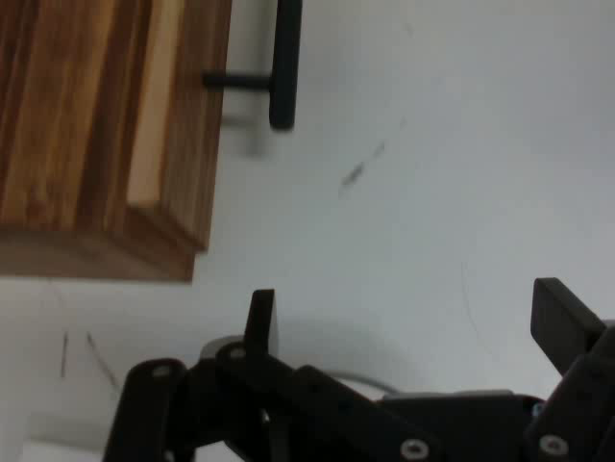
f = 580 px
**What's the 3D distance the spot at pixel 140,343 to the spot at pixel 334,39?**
approximately 24.4 cm

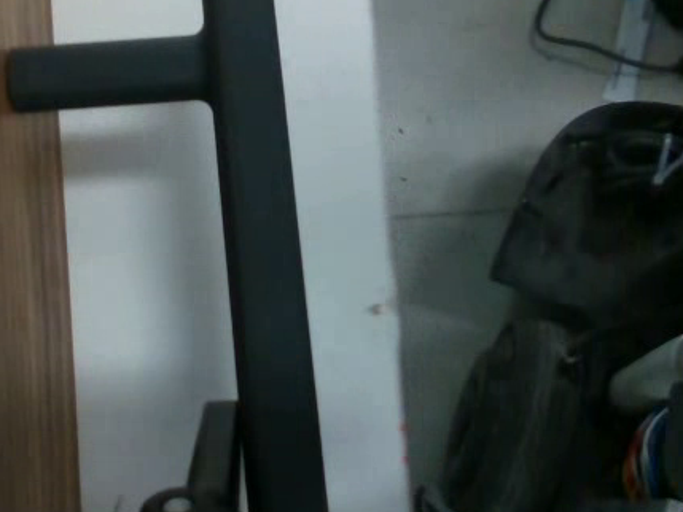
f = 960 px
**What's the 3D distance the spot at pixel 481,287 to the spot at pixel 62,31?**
approximately 60.7 cm

